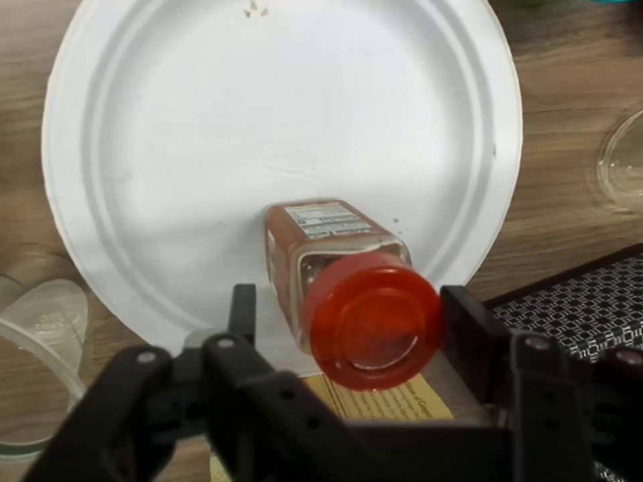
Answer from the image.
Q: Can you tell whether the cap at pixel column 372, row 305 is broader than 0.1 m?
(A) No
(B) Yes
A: (A) No
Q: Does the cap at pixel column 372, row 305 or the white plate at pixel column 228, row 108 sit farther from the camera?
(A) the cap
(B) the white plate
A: (B) the white plate
